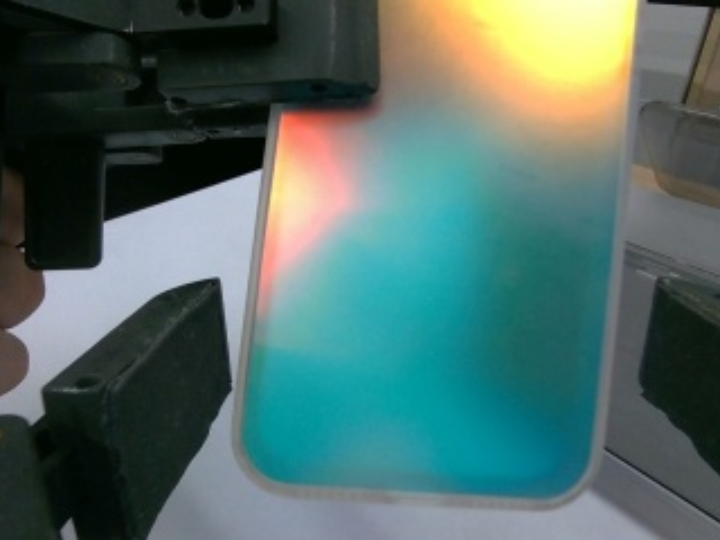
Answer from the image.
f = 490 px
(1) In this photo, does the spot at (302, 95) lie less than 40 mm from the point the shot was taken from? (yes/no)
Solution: no
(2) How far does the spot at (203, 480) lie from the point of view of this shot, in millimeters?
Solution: ~204 mm
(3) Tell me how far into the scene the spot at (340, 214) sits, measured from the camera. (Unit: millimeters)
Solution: ~78 mm
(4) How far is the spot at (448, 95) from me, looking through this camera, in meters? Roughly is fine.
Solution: ~0.08 m
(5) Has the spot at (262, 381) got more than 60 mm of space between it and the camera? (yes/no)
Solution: yes
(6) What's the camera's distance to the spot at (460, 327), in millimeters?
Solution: ~77 mm
